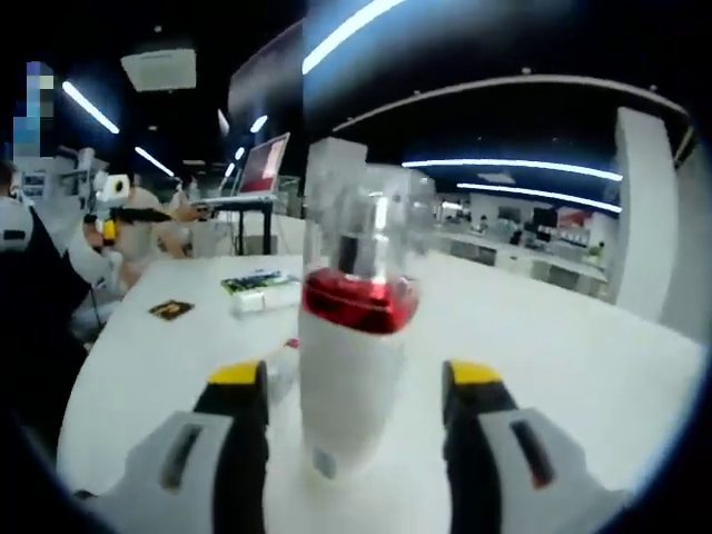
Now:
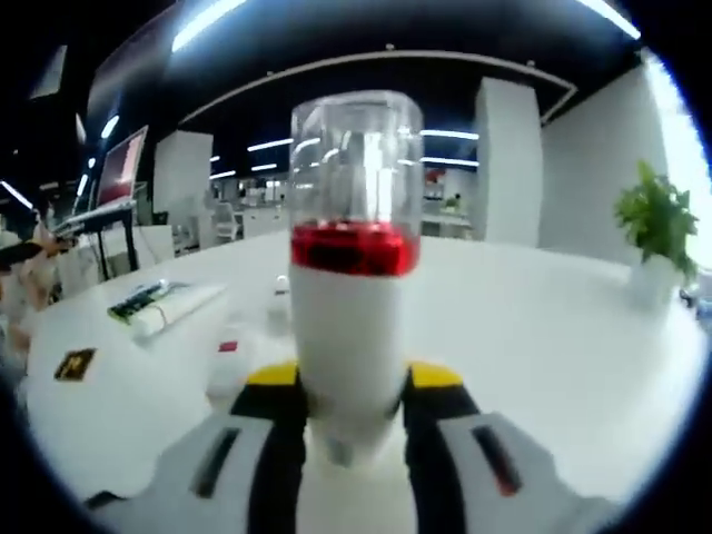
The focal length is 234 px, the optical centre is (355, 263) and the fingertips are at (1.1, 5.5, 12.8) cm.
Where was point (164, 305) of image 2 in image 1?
[269, 292]
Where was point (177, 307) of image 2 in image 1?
[281, 297]
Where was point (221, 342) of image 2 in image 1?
[290, 337]
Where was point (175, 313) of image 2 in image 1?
[278, 301]
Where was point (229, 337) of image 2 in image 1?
[295, 336]
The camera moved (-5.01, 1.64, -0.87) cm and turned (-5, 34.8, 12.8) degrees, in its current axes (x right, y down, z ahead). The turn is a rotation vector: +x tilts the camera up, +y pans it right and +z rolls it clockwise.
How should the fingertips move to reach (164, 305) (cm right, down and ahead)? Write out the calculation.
Match in image 1: (269, 292)
Lens distortion: too large to triangulate
Depth ≈ 21.5 cm
Right of the camera ≈ -23.8 cm
Down from the camera ≈ 5.2 cm
Offset = (right, down, depth) - fingertips = (-23.8, 5.2, 21.5) - (1.1, 5.5, 12.8) = (-24.9, -0.3, 8.7) cm
Between the fingers? no
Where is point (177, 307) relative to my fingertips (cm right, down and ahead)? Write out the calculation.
Match in image 1: (281, 297)
Lens distortion: too large to triangulate
Depth ≈ 23.1 cm
Right of the camera ≈ -22.7 cm
Down from the camera ≈ 5.7 cm
Offset = (right, down, depth) - fingertips = (-22.7, 5.7, 23.1) - (1.1, 5.5, 12.8) = (-23.8, 0.2, 10.3) cm
Between the fingers? no
